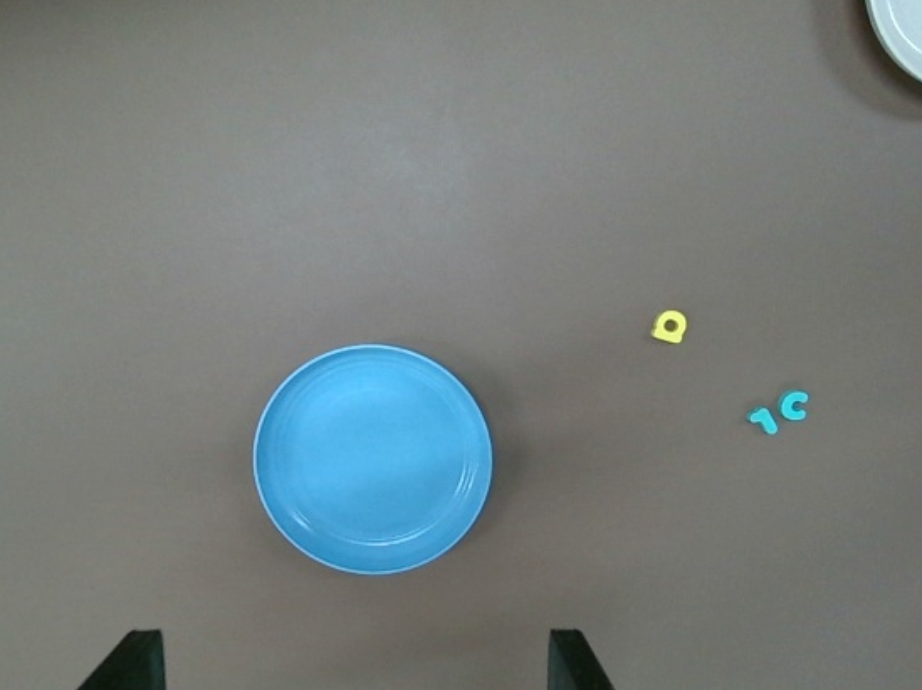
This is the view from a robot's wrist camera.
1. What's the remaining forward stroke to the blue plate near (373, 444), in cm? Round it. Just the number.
39
